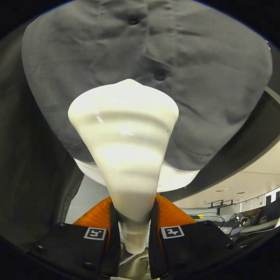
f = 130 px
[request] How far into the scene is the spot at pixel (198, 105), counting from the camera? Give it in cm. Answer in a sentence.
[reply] The depth is 15.4 cm.
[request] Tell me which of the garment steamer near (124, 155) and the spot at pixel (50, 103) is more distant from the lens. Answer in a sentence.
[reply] The spot at pixel (50, 103) is further away.
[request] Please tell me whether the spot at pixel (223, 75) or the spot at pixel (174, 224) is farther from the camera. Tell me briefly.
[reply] The spot at pixel (223, 75), I'd say.
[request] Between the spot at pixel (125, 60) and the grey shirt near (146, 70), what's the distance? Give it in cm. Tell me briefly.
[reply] Just about 2.9 cm.
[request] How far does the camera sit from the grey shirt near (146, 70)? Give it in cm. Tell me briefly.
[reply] Maybe 13.0 cm.
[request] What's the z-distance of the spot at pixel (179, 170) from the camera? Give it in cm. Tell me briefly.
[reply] Roughly 24.5 cm.
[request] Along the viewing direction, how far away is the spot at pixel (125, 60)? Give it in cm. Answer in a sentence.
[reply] I'd say 12.2 cm.
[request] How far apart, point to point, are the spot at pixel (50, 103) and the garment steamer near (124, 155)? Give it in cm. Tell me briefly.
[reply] Best guess: 15.2 cm.
